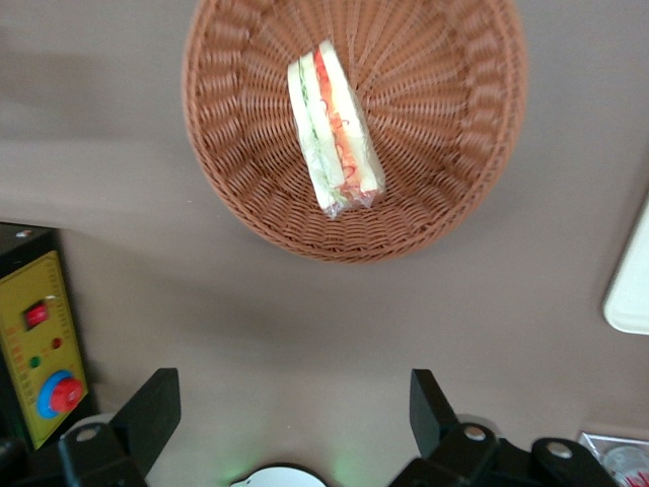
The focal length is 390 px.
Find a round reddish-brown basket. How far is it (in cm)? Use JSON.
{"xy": [234, 193], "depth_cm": 39.2}
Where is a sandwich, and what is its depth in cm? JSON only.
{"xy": [335, 132], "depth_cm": 31.1}
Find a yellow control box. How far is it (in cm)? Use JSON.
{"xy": [42, 334], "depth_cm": 46.5}
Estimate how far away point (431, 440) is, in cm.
11.7
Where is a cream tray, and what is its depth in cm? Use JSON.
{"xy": [631, 295], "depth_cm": 44.0}
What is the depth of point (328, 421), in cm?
56.4
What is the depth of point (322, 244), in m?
0.401
